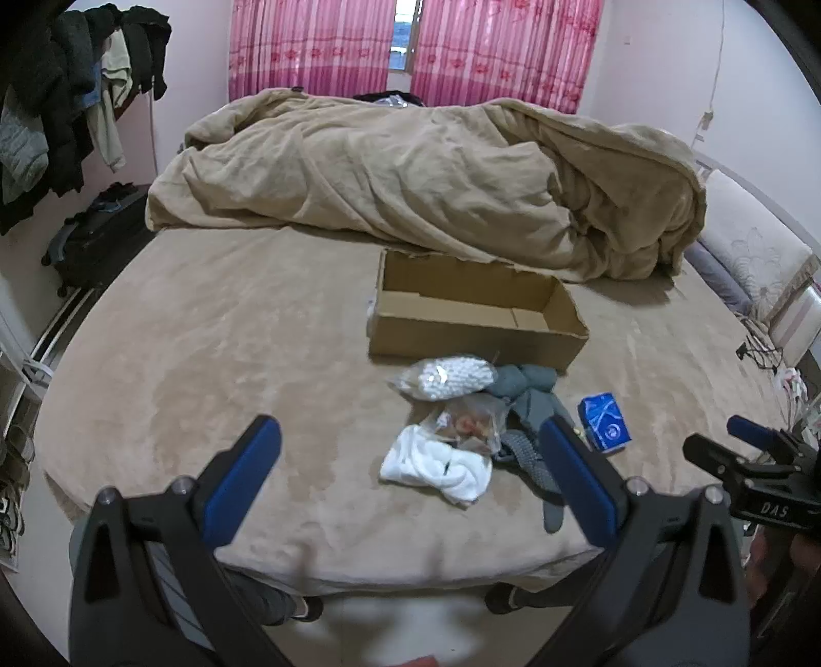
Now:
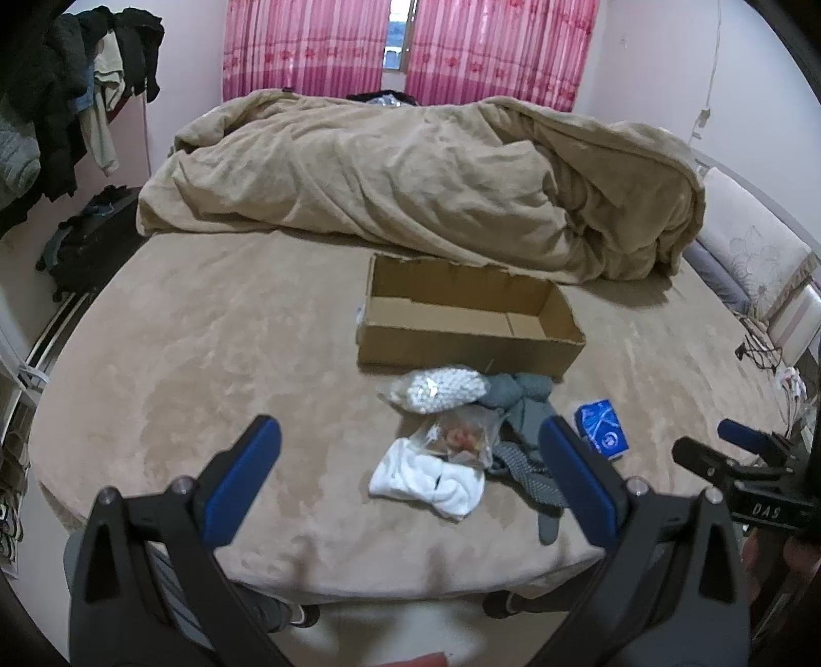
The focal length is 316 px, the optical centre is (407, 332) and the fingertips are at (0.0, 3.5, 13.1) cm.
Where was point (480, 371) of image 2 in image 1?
[488, 361]
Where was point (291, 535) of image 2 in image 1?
[300, 520]
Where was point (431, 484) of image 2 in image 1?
[441, 470]
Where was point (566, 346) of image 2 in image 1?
[569, 339]
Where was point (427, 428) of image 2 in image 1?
[436, 414]
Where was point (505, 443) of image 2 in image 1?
[512, 430]
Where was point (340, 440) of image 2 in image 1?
[351, 425]
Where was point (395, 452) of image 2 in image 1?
[405, 438]
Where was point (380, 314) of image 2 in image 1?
[391, 306]
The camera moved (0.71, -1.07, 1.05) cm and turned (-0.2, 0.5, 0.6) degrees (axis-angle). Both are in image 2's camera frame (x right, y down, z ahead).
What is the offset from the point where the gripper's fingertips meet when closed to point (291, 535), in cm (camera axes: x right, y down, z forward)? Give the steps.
Match in image 1: (300, 520)
Lens distortion: too large to triangulate
Estimated depth ≈ 21.2 cm
Right of the camera ≈ -9.8 cm
Down from the camera ≈ 17.1 cm
Offset = (right, down, depth) − fingertips = (-9.8, 17.1, 21.2) − (0.0, 3.5, 13.1) = (-9.8, 13.6, 8.1) cm
Would closing now pinch that exact spot? no
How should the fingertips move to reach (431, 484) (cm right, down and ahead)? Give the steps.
Match in image 1: (441, 470)
Lens distortion: too large to triangulate
Estimated depth ≈ 23.8 cm
Right of the camera ≈ 2.0 cm
Down from the camera ≈ 12.5 cm
Offset = (right, down, depth) − fingertips = (2.0, 12.5, 23.8) − (0.0, 3.5, 13.1) = (2.0, 9.0, 10.7) cm
Would closing now pinch that exact spot? no
